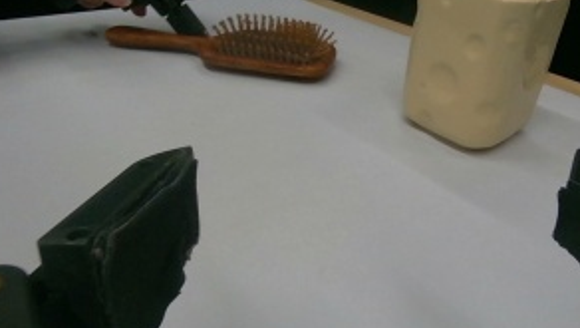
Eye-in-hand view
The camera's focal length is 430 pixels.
What's the distance from my viewpoint to the spot at column 205, row 187, in centimeters?
around 27.0 cm

Quick one: depth of the spot at column 328, row 48, in centimeters?
around 41.3 cm

What depth would a depth sensor at the camera report for the spot at column 306, row 18, in centimeters?
around 57.3 cm

Quick one: the spot at column 497, row 62 nearer the lens than the spot at column 183, row 14?
yes

Measure the straight-line distance from the spot at column 183, row 14 to the spot at column 205, row 187. Use centimeters.
around 24.6 cm

the depth at the spot at column 553, row 20, in centimeters?
around 26.4 cm

For this image, determine the depth of the spot at column 138, row 50. Use centimeters.
around 45.8 cm

distance from the spot at column 553, row 20 to the spot at column 497, row 62, in centimeters?
around 5.2 cm

